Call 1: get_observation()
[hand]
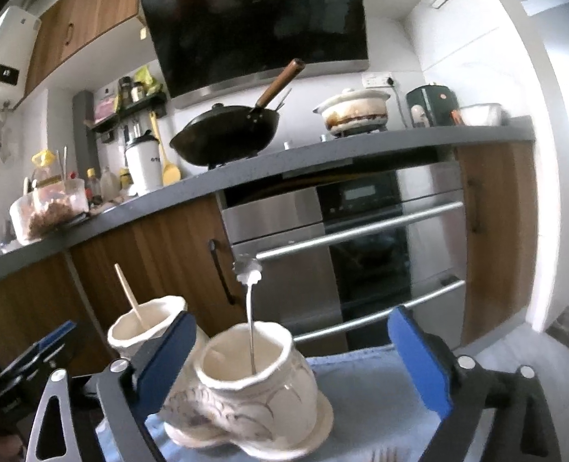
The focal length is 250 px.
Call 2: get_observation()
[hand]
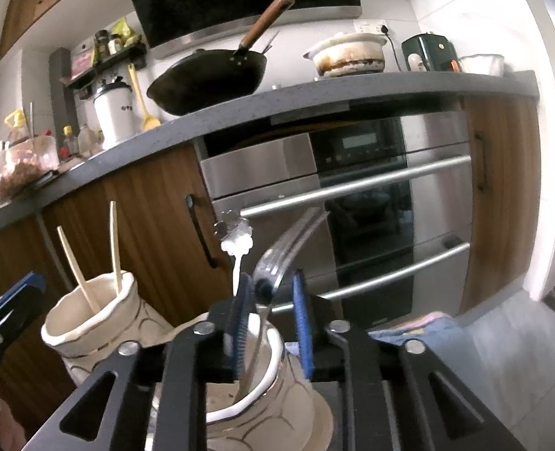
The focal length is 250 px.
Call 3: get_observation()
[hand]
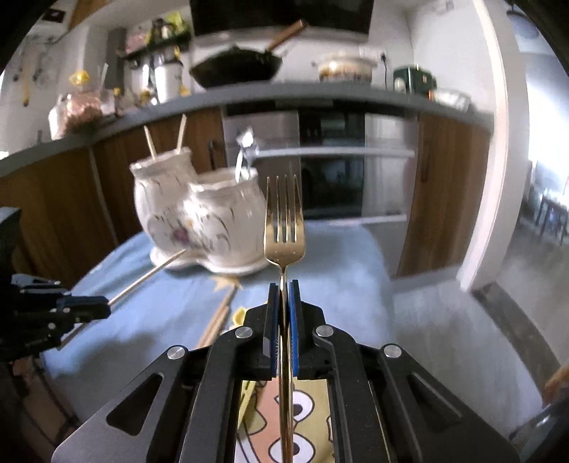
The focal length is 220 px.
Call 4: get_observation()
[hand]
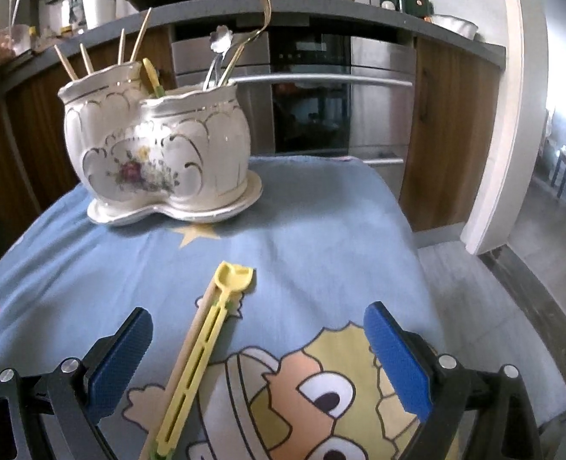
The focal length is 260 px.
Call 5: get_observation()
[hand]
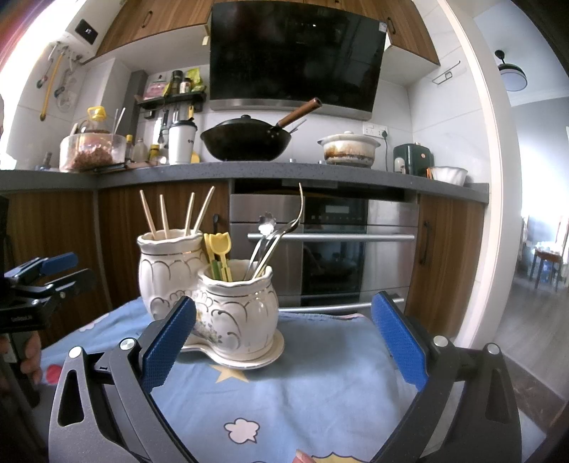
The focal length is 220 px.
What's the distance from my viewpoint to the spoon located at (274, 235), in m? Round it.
0.26 meters
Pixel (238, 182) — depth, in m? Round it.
0.65 meters
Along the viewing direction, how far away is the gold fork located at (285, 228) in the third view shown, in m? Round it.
0.15 meters
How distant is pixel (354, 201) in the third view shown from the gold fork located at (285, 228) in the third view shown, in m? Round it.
0.56 meters
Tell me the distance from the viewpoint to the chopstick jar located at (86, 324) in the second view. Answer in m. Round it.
0.10 meters
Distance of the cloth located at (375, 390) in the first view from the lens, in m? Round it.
0.21 meters
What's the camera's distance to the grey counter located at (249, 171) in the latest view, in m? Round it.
0.54 meters
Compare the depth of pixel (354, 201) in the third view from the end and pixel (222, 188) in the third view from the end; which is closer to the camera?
Pixel (222, 188) in the third view from the end
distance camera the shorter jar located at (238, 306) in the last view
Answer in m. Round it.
0.20 meters
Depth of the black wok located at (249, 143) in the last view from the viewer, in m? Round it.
0.72 meters
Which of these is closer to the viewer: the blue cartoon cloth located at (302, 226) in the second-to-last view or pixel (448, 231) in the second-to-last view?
The blue cartoon cloth located at (302, 226) in the second-to-last view
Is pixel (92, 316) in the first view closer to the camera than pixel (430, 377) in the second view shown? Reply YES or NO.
NO
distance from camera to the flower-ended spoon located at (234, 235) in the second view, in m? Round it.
0.15 meters
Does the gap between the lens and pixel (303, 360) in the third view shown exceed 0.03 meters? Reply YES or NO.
YES
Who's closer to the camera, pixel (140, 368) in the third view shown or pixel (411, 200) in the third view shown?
Pixel (140, 368) in the third view shown
